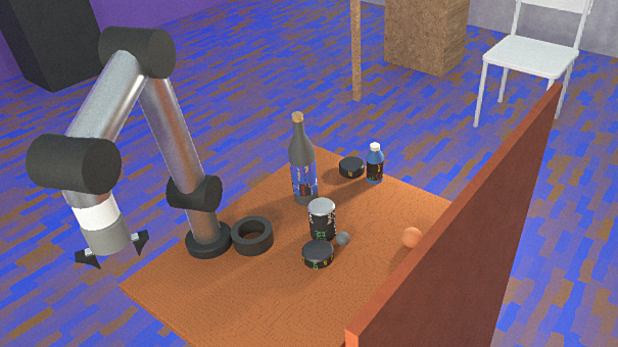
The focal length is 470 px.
**Question:** What's the extra depth of pixel 229,195 beyond the can @ 322,218 (feet)? Tell me briefly.
**Answer:** How much farther pixel 229,195 is than the can @ 322,218 from the camera: 4.1 ft.

**Question:** For this image, determine the depth of pixel 300,187. In feet, please. Tell me briefly.
**Answer:** The camera sees pixel 300,187 at a depth of 4.7 ft.

**Question:** depth from camera for pixel 314,161
In feet, please. Tell me briefly.
**Answer:** Pixel 314,161 appears at a camera distance of 4.6 ft.

